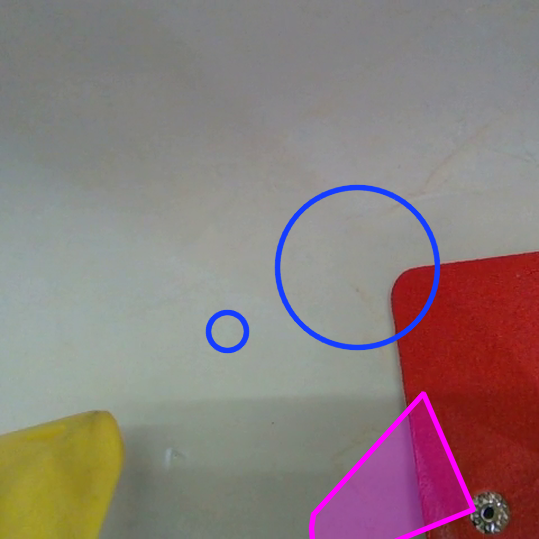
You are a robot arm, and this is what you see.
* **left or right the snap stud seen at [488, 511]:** right
